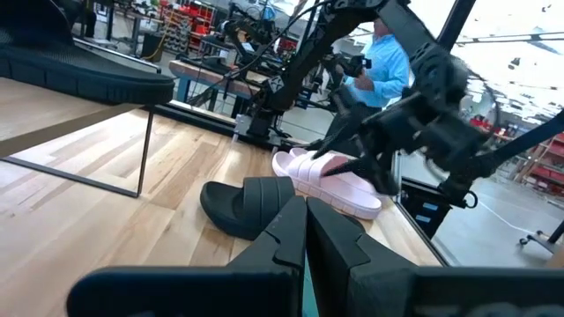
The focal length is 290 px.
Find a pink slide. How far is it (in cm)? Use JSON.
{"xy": [341, 189], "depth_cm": 61.9}
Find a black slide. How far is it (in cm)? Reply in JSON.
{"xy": [241, 210], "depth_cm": 43.3}
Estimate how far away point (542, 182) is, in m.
3.870
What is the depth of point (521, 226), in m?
3.216
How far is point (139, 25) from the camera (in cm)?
375.0
